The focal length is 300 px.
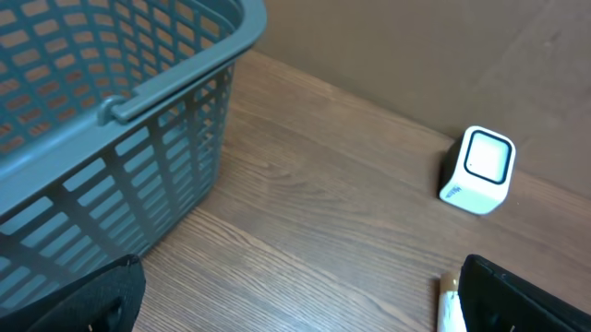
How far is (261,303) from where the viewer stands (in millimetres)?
382

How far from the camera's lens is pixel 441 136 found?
0.616 metres

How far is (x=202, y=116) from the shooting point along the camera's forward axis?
0.270 meters

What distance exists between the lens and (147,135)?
0.719ft

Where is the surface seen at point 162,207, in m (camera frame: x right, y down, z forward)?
(-0.139, 0.042, 0.313)

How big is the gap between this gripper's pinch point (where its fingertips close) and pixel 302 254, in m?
0.345

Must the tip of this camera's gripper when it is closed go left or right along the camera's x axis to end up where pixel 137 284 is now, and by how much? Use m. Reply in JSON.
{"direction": "left", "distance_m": 0.048}

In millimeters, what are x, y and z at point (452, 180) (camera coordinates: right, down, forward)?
(255, 22, 488)

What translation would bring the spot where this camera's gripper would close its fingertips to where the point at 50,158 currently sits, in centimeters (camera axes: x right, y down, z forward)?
(-12.5, -3.8, 5.7)

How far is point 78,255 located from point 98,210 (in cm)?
4.7

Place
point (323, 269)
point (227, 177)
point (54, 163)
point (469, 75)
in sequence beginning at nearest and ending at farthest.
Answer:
point (54, 163) < point (323, 269) < point (227, 177) < point (469, 75)

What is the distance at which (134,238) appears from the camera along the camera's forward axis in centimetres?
30.2

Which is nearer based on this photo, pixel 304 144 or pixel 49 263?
pixel 49 263

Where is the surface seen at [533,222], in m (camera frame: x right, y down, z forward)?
(0.424, 0.100, 0.530)

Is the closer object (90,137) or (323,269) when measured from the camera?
(90,137)

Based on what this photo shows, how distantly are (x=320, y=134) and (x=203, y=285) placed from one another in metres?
0.324

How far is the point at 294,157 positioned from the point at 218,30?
26.5 centimetres

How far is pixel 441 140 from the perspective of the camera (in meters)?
0.611

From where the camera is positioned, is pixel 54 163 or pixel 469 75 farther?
pixel 469 75

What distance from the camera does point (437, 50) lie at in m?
0.518

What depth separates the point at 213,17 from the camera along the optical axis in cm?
28.6

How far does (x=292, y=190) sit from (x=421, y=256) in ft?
0.733

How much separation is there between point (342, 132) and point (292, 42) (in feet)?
0.753

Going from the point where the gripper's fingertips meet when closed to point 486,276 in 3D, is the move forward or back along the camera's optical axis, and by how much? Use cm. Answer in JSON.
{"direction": "back", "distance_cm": 1.8}

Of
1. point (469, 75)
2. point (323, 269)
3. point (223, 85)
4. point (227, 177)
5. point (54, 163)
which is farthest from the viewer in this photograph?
point (469, 75)

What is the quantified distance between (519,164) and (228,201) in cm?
57.6

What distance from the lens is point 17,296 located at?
20.3 cm
